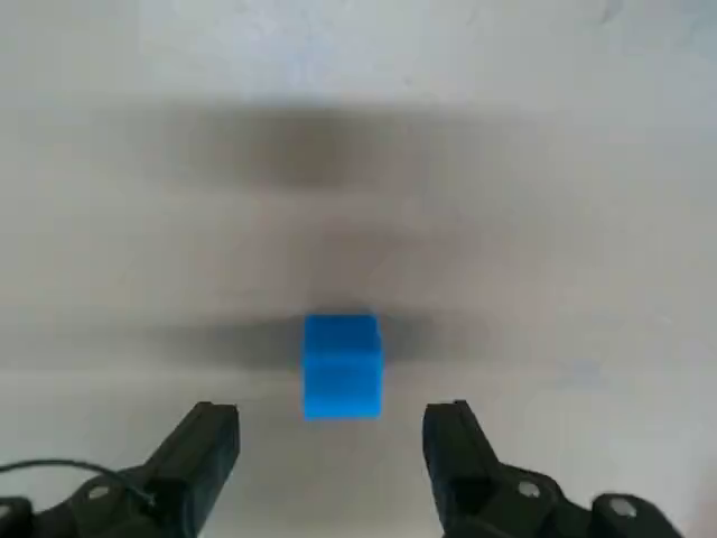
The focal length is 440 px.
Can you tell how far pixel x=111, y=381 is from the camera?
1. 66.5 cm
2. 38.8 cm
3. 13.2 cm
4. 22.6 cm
4

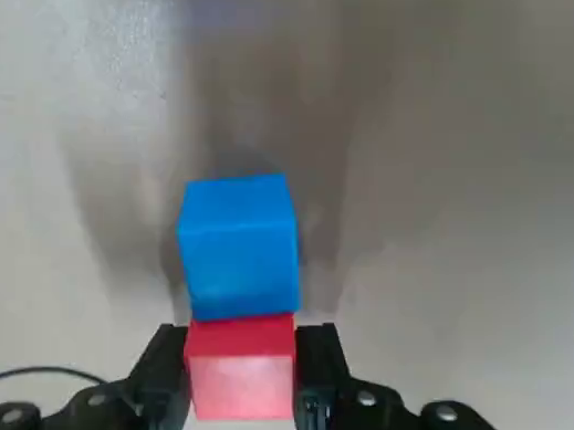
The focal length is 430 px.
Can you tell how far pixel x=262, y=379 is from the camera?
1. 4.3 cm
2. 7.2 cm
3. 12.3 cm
3

